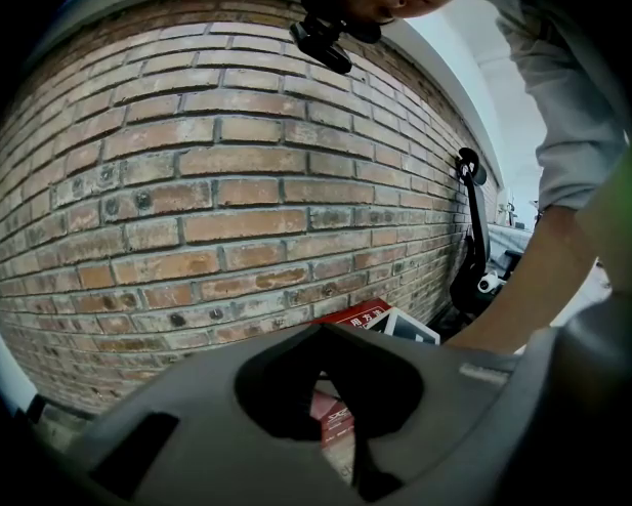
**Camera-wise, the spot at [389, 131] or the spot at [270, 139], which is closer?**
the spot at [270, 139]

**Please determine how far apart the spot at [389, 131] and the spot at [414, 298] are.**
68.2 centimetres

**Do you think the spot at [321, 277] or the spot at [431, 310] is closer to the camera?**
the spot at [321, 277]

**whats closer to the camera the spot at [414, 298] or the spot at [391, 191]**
the spot at [391, 191]

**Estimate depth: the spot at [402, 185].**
42.4 centimetres

